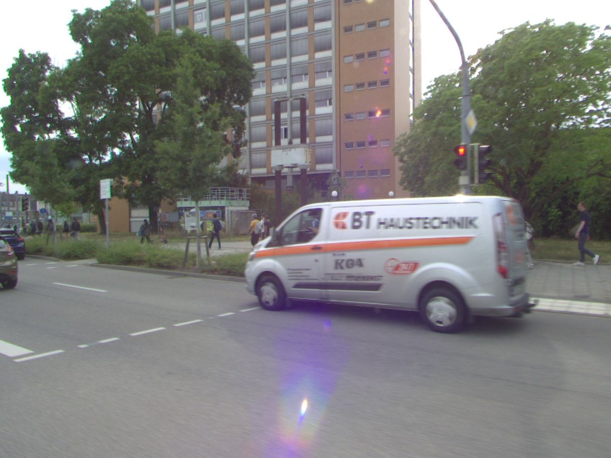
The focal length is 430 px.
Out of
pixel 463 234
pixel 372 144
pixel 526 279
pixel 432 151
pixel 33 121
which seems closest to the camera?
pixel 526 279

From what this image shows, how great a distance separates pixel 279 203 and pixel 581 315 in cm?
2971

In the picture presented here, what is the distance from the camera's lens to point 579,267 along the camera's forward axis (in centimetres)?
1196

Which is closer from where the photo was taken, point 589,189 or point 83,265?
point 83,265

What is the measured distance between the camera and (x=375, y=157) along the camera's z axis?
53.9 metres

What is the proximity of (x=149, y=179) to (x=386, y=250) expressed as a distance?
34173mm

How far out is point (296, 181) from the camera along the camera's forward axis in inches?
2381

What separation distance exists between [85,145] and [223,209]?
13571 millimetres

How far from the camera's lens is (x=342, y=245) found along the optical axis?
7.10 meters

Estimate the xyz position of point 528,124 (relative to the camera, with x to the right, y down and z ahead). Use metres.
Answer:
(5.97, -2.69, 11.03)

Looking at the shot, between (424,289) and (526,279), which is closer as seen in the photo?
(526,279)

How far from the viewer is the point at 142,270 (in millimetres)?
15520

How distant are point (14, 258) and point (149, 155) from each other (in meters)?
26.3

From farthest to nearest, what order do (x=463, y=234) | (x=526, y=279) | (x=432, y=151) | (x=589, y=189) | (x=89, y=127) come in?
(x=89, y=127) → (x=589, y=189) → (x=432, y=151) → (x=463, y=234) → (x=526, y=279)

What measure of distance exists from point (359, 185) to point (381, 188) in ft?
9.53

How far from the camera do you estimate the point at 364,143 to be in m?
55.1

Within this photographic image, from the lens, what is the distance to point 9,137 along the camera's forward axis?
131 feet

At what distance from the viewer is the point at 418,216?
637 cm

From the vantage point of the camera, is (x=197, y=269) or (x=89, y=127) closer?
(x=197, y=269)

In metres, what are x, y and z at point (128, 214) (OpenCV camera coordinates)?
(-22.39, -1.74, 56.99)

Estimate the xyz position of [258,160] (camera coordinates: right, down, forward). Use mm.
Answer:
(-6545, -9463, 62425)

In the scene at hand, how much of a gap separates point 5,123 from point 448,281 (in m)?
45.7

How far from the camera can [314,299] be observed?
295 inches
